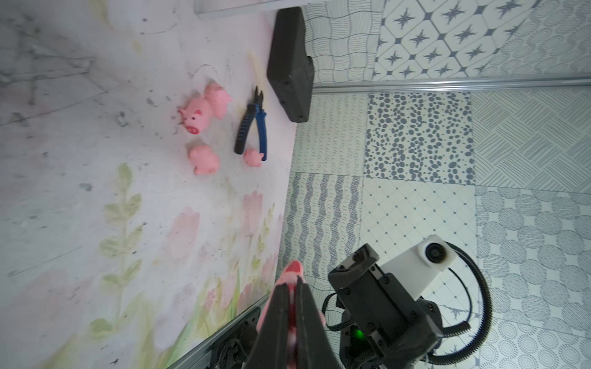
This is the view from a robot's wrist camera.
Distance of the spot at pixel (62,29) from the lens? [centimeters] 16
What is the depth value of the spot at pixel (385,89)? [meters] 0.80
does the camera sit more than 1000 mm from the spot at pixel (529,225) no
